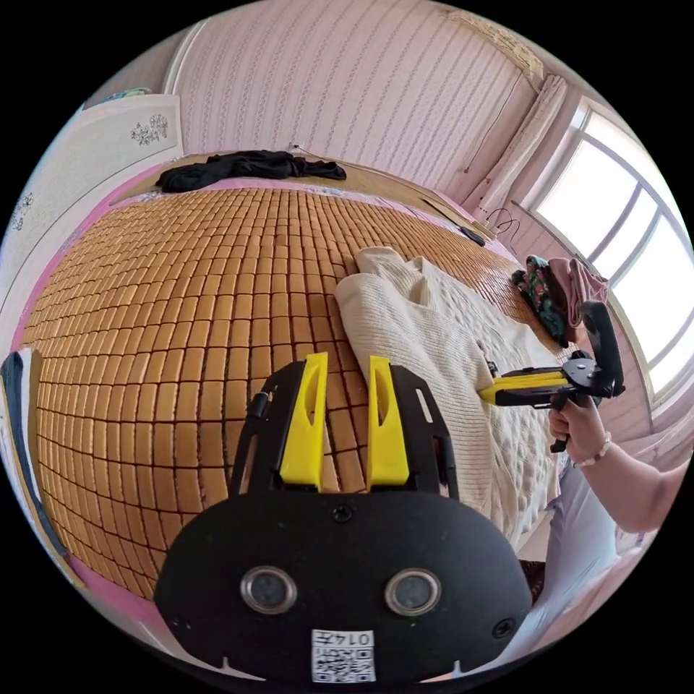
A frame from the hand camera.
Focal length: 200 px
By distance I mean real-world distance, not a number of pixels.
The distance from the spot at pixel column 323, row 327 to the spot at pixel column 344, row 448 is 15.2cm.
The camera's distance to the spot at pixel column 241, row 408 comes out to 18.2cm.
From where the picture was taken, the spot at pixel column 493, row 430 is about 24.6cm away.
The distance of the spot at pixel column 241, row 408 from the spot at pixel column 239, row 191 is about 65.3cm.
